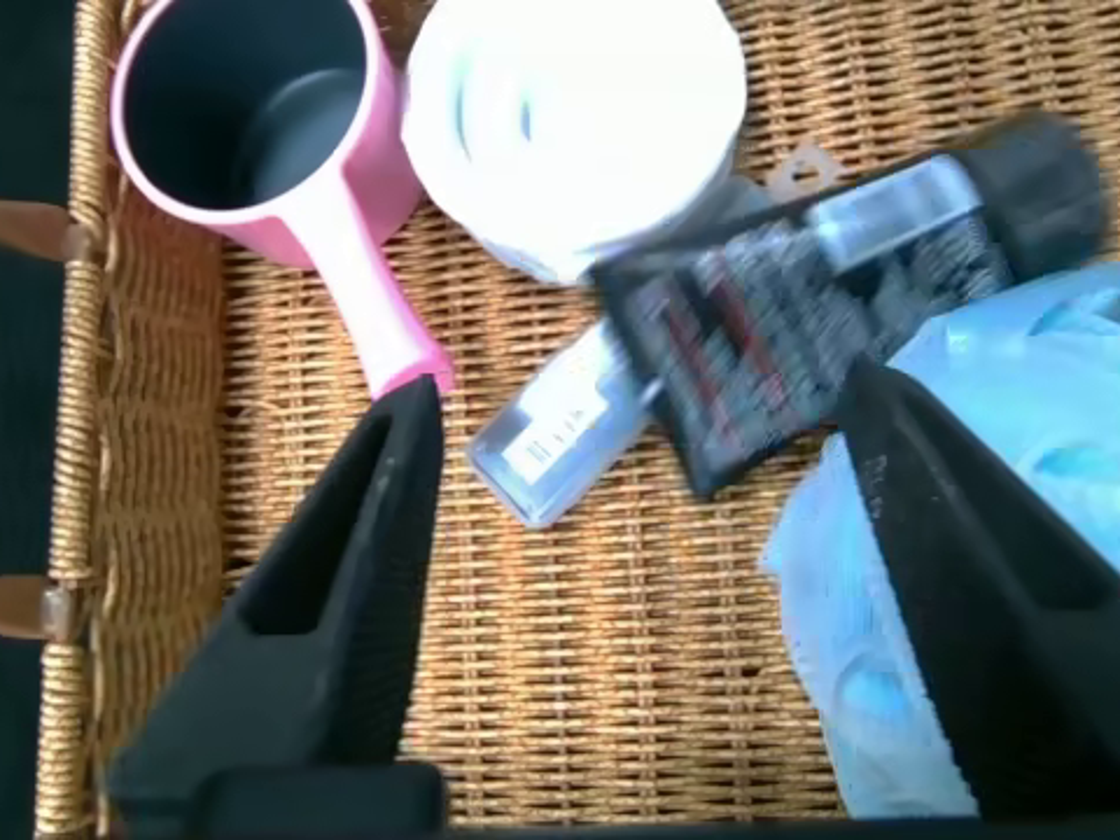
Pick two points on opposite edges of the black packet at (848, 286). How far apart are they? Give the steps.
Real size ~ 12.9 cm
Opposite edges: (652, 382), (1097, 167)
Size in pixels = sqrt((1097 - 652)**2 + (382 - 167)**2) = 494 px
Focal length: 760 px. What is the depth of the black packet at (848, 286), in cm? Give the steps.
Depth = focal length * real size / size in pixels = 760 * 12.9 / 494 = 19.8 cm
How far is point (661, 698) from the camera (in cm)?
23.4
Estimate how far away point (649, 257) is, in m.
0.220
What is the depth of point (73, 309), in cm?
21.9
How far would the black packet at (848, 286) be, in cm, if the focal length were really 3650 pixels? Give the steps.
Depth = focal length * real size / size in pixels = 3650 * 12.9 / 494 = 95.3 cm
